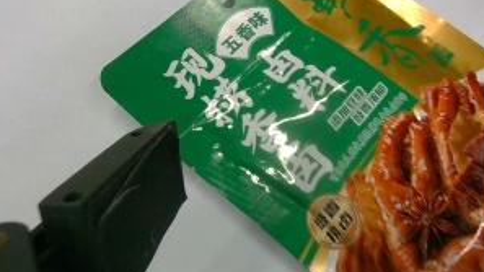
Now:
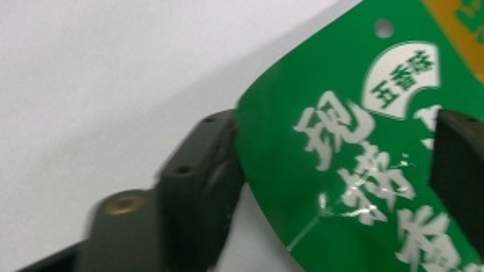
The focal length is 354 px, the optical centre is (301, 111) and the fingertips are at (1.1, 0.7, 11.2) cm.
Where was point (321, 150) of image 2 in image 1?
[187, 85]
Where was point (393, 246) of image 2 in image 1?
[239, 137]
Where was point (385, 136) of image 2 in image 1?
[234, 71]
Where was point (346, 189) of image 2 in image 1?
[207, 108]
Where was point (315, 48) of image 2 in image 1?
[177, 22]
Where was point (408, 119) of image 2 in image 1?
[250, 58]
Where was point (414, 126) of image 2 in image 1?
[256, 62]
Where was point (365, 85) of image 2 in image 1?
[217, 40]
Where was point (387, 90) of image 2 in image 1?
[233, 41]
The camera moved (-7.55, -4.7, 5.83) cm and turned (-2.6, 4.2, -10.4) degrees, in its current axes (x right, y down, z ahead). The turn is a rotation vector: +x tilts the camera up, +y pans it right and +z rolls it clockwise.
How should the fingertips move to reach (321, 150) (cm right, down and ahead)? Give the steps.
Same point in image 1: (187, 85)
Lens distortion: small
Corrected for the turn = (187, 85) rotated by (2.6, -4.2, 10.4) degrees = (165, 45)
Parallax in x = 165 - 321 = -156 px
Pixels from centre = 165 - 301 = -136 px
Depth = (focal length × move right - pixels from centre × move ahead) / parallax = (354 × (-7.55) - (-136) × 5.83) / (-156) = (-2672.7 - (-792.88)) / (-156) = -1879.82 / (-156) = 12.1 cm
Right of the camera = (x - centre x) × depth / focal length = (321 - 301) × 12.1 / 354 = 0.7 cm
Down from the camera = (y - centre y) × depth / focal length = (150 - 111) × 12.1 / 354 = 1.3 cm
Offset = (right, down, depth) - fingertips = (0.7, 1.3, 12.1) - (1.1, 0.7, 11.2) = (-0.4, 0.6, 0.9) cm
Would the fingertips close on that exact spot? maybe
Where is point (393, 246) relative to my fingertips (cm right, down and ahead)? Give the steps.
Same point in image 1: (239, 137)
Lens distortion: small
Corrected for the turn = (239, 137) rotated by (2.6, -4.2, 10.4) degrees = (210, 107)
Parallax in x = 210 - 393 = -183 px
Pixels from centre = 210 - 301 = -91 px
Depth = (focal length × move right - pixels from centre × move ahead) / parallax = (354 × (-7.55) - (-91) × 5.83) / (-183) = (-2672.7 - (-530.53)) / (-183) = -2142.17 / (-183) = 11.7 cm
Right of the camera = (x - centre x) × depth / focal length = (393 - 301) × 11.7 / 354 = 3.0 cm
Down from the camera = (y - centre y) × depth / focal length = (246 - 111) × 11.7 / 354 = 4.5 cm
Offset = (right, down, depth) - fingertips = (3.0, 4.5, 11.7) - (1.1, 0.7, 11.2) = (1.9, 3.8, 0.5) cm
Would the fingertips close on that exact spot? no
